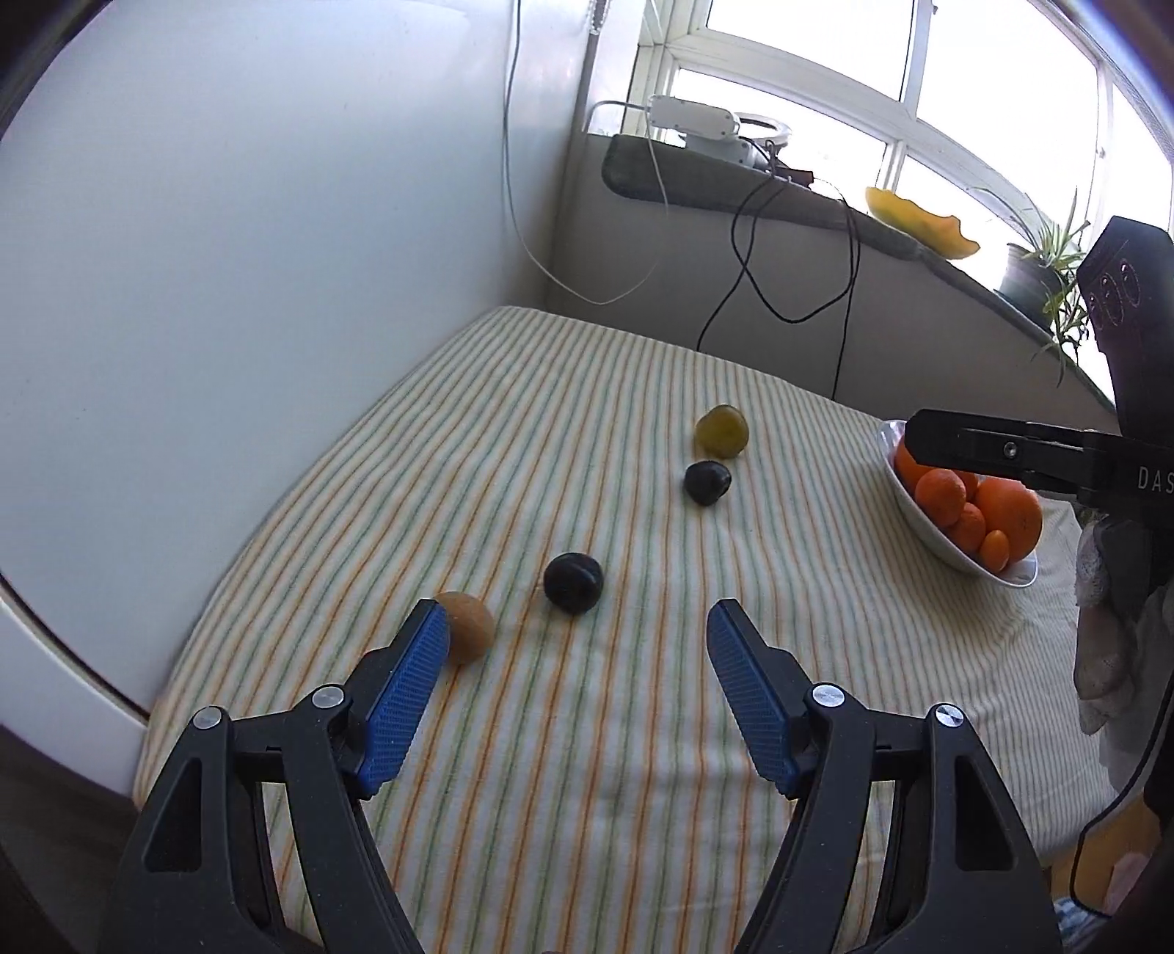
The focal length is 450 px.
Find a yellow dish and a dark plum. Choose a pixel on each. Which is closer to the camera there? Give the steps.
Yellow dish: at (921, 221), depth ≈ 38.6 cm
Dark plum: at (574, 582), depth ≈ 17.5 cm
Compare the depths: 17.5 < 38.6
Answer: dark plum
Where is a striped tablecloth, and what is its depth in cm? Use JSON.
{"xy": [588, 771], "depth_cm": 13.1}
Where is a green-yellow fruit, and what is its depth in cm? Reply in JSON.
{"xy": [721, 431], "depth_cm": 27.5}
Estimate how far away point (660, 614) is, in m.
0.186
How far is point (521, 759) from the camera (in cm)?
13.2
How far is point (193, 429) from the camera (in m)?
0.129
